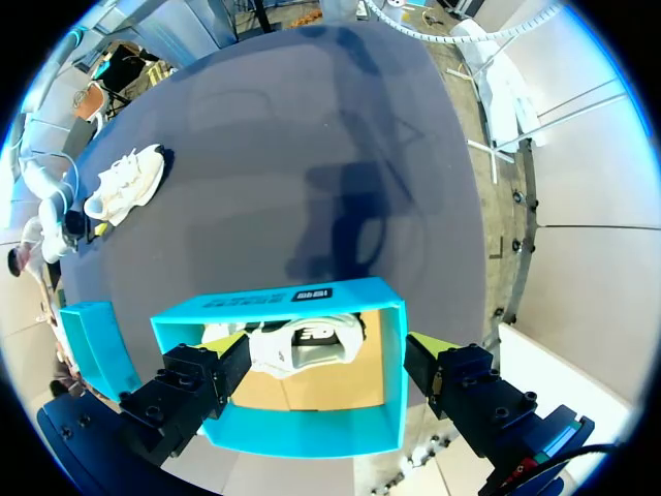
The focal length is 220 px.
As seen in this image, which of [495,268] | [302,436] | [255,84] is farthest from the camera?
[495,268]

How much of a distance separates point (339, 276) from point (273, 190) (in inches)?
7.49

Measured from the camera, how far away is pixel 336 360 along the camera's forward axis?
28.5cm

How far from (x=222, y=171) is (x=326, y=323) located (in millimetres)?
336

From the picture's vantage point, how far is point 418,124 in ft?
1.143

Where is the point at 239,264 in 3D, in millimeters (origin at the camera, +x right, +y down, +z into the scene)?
(-166, 21, 379)

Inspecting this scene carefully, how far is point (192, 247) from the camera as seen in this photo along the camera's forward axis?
0.381 meters

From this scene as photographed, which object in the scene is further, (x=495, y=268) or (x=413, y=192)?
(x=495, y=268)

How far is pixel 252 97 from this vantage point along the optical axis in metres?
0.353

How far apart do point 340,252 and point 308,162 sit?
0.552ft

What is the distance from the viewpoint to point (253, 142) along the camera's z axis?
1.186 feet

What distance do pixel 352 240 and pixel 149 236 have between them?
1.517 ft

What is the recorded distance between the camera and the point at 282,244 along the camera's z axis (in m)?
0.374

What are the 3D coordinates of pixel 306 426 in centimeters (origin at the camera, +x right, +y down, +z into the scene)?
(-4.7, 35.9, 34.6)

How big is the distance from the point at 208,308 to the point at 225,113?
1.277ft

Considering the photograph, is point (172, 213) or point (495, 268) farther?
point (495, 268)

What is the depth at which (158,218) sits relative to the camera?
1.246ft

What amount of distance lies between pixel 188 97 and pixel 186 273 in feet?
1.421

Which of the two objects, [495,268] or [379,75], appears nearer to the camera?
[379,75]

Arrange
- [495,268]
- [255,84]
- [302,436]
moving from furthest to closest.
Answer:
[495,268] → [255,84] → [302,436]

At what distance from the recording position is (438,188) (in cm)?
35.7

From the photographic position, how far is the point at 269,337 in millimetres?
282

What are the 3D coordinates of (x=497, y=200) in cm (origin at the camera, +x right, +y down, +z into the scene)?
(108.2, -33.3, 107.1)
